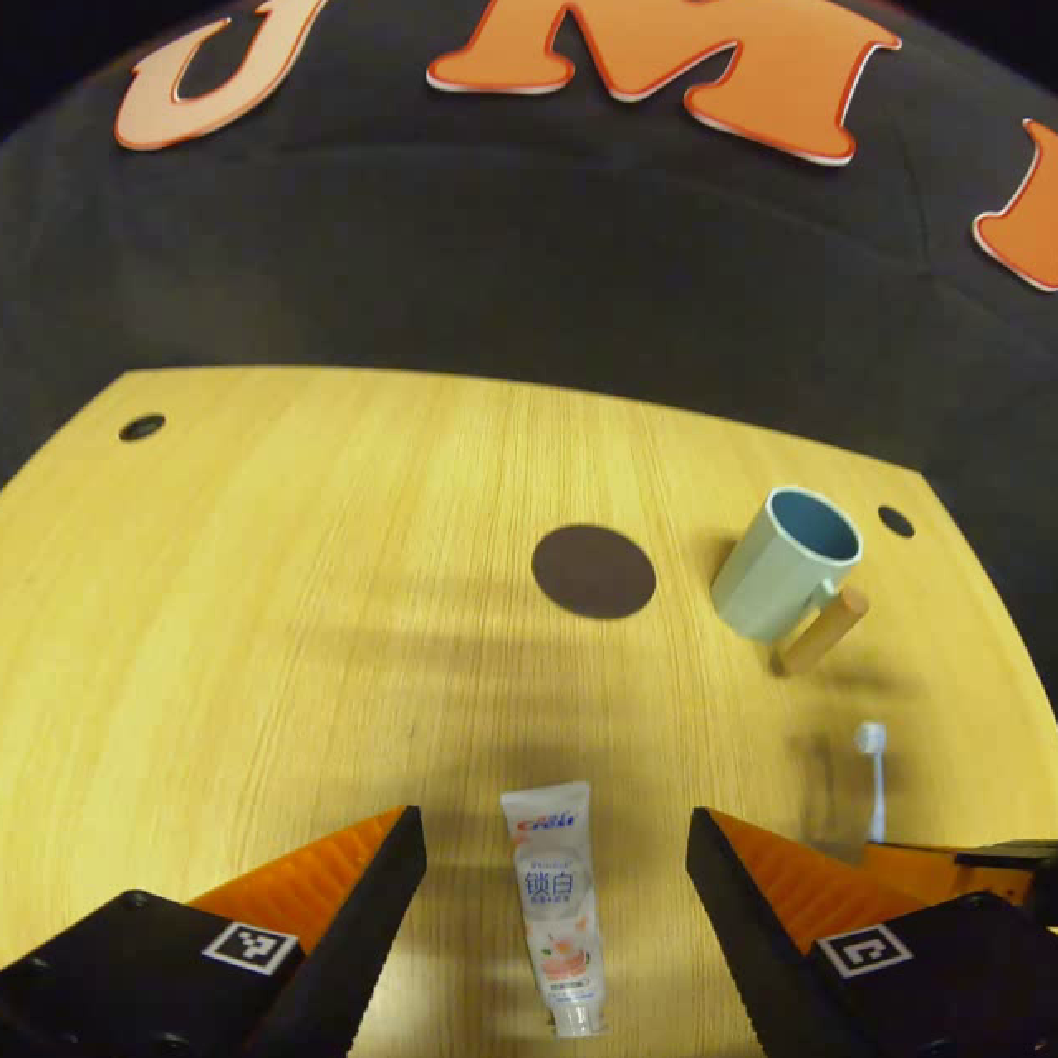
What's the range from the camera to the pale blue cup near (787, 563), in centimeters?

33.6

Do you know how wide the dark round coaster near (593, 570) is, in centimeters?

10.5

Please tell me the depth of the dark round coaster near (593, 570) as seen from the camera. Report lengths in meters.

0.428

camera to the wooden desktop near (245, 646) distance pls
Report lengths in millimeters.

324

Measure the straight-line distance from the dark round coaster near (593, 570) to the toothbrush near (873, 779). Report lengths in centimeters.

30.4

